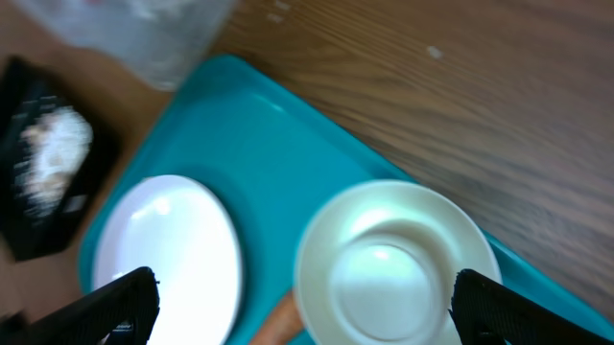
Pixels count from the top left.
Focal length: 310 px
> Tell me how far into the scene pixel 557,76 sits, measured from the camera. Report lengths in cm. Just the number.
20.9
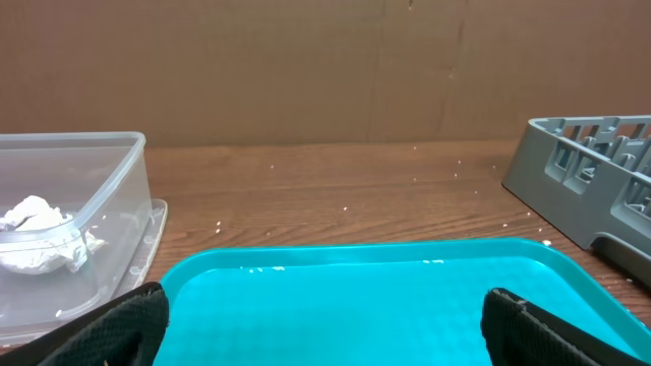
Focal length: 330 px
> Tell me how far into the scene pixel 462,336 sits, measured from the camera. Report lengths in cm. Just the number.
27.8
